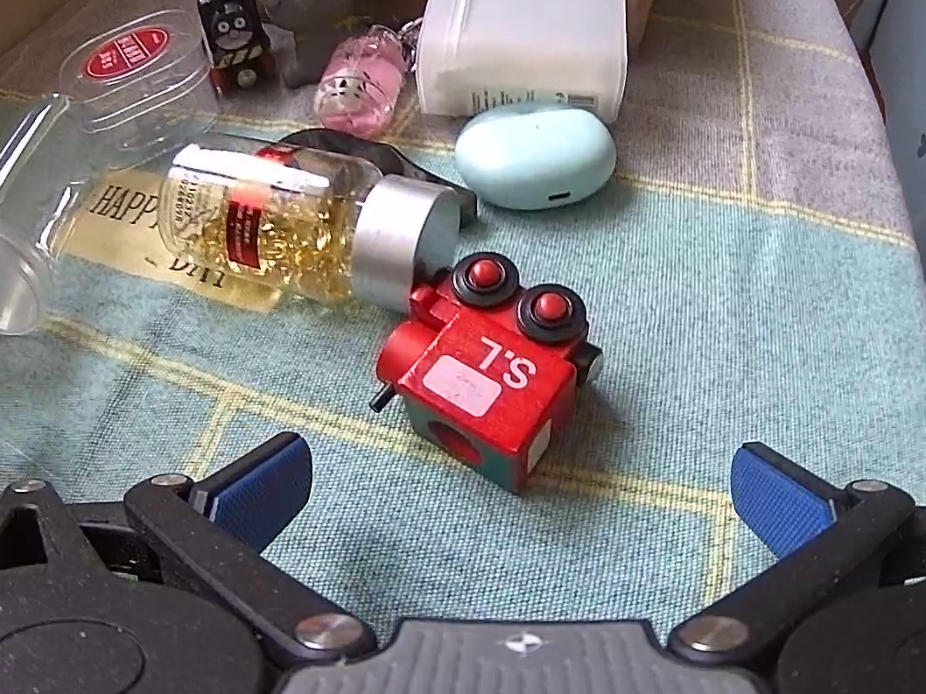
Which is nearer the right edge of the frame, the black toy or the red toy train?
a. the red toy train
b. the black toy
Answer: a
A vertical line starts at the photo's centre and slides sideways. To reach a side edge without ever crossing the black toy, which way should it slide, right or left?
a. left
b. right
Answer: b
